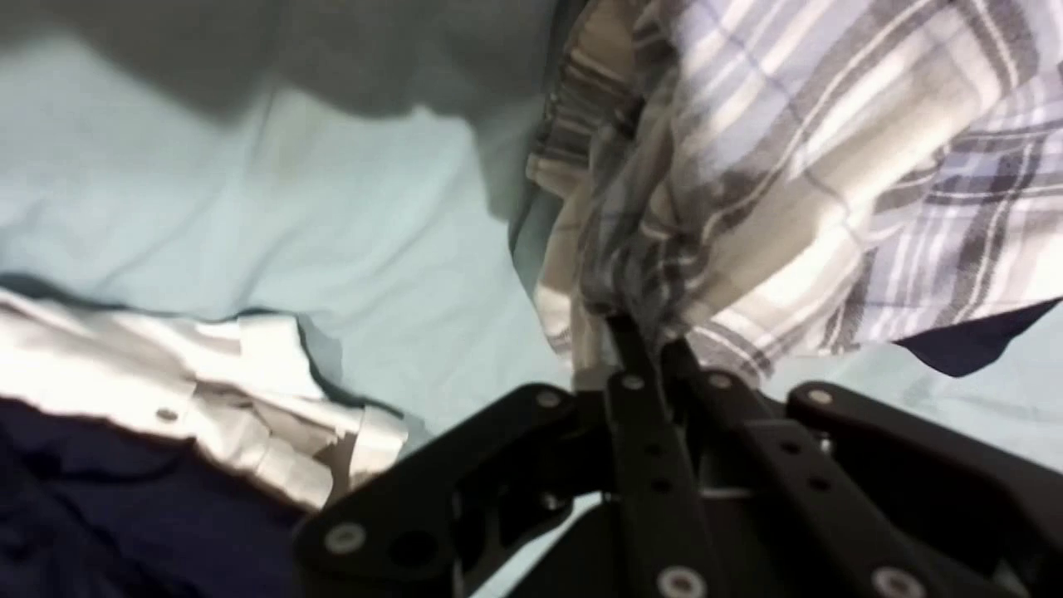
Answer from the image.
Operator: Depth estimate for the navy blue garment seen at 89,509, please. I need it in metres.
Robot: about 0.293 metres
